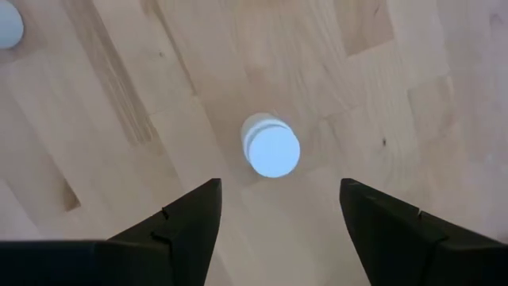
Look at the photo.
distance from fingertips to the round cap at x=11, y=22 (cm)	24.3
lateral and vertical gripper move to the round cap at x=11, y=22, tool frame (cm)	19.8 to the left / 7.4 up
